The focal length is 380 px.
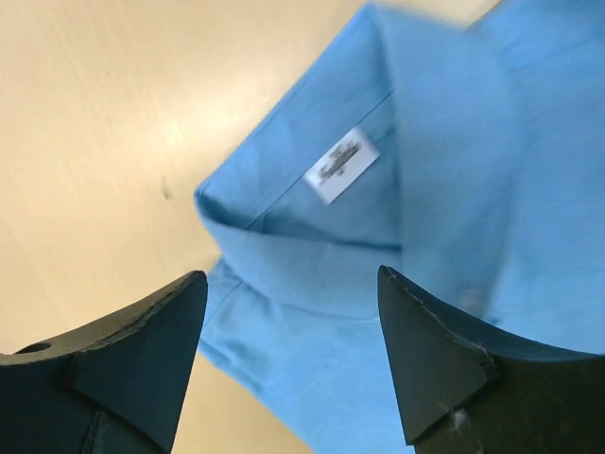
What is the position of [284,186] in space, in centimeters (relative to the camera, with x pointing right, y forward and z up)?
(-1.0, 19.3, 2.2)

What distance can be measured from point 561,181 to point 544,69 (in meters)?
0.05

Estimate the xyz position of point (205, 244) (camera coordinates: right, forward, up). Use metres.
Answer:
(-0.061, 0.232, -0.009)

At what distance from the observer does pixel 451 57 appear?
0.506ft

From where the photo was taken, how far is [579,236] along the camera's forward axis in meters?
0.18

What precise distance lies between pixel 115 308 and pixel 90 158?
110mm

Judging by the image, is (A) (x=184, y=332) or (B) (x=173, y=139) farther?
(B) (x=173, y=139)

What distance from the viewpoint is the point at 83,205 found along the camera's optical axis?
241 millimetres

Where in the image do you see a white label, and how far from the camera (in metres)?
(342, 164), 0.185 metres

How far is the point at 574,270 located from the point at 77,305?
31.9 centimetres

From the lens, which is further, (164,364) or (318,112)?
(318,112)

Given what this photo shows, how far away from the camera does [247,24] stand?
18.1 centimetres

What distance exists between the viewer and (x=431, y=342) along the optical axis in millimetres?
87

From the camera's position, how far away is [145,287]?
0.838 feet

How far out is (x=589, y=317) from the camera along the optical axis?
18.9 cm

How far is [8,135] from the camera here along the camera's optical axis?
23.4cm

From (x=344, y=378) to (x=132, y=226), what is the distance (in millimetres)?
166

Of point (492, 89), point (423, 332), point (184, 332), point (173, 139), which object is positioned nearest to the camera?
point (423, 332)

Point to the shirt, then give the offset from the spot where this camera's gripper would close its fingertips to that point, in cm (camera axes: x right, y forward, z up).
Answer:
(444, 228), offset (7.3, 3.1, 2.0)
